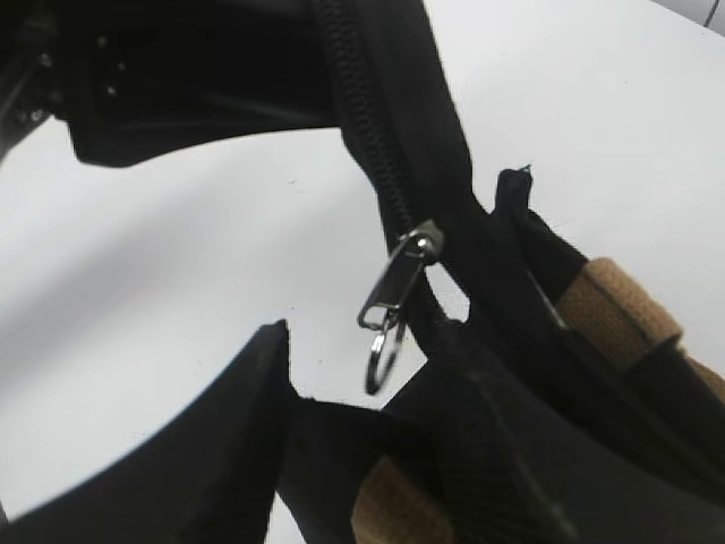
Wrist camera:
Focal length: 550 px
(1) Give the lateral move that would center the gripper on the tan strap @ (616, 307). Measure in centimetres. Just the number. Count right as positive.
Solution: 6.6
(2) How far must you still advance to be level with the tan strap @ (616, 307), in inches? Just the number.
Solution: 0.9
